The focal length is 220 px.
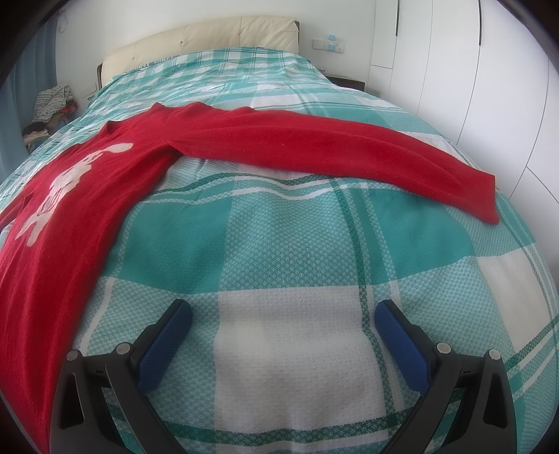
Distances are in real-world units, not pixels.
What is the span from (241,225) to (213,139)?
0.382ft

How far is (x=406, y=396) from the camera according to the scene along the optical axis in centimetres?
6.4

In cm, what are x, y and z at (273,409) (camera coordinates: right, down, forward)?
(-0.4, 6.6, 6.5)

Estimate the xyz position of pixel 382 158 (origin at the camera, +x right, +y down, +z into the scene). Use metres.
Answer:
(0.083, -0.068, 0.155)

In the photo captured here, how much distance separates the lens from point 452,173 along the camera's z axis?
0.148 m

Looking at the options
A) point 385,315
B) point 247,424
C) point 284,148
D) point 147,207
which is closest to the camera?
point 247,424

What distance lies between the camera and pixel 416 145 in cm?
16.7

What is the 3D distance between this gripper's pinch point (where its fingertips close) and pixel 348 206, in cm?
7.1

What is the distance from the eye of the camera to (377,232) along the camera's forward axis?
0.388ft

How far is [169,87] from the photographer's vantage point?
763 mm

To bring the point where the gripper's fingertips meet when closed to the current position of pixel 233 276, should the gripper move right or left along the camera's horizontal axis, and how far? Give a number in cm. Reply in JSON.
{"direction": "left", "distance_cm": 2.5}

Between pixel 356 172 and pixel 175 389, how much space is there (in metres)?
0.174

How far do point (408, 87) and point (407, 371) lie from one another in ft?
4.918

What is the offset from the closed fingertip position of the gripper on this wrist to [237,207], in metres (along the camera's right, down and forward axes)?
(-0.029, -0.057, 0.004)

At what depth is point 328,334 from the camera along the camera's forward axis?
0.087m

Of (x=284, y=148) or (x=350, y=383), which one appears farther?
(x=284, y=148)

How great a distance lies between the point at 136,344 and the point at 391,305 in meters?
0.108

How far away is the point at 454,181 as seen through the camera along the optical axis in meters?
0.140

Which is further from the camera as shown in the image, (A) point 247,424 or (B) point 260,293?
(B) point 260,293

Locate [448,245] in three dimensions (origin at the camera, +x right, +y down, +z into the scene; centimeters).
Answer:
(10.7, 0.3, 10.9)

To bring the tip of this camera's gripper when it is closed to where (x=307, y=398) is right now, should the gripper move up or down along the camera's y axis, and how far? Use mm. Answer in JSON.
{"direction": "down", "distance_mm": 26}

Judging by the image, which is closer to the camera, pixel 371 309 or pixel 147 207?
pixel 371 309

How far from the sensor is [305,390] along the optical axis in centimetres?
6.9

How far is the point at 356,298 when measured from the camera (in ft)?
0.314

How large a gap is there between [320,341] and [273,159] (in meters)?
0.138

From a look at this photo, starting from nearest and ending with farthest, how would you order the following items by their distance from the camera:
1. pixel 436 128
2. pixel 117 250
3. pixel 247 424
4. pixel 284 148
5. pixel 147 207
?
pixel 247 424 < pixel 117 250 < pixel 147 207 < pixel 284 148 < pixel 436 128

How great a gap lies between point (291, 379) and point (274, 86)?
506mm
